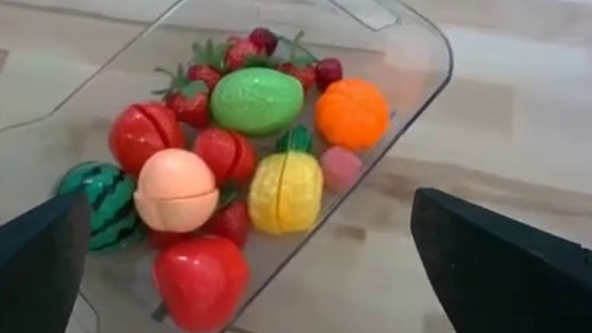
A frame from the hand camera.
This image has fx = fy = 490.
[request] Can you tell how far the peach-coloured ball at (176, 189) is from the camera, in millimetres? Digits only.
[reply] 286
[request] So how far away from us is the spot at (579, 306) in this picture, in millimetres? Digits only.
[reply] 75
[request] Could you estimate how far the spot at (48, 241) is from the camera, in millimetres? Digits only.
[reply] 79
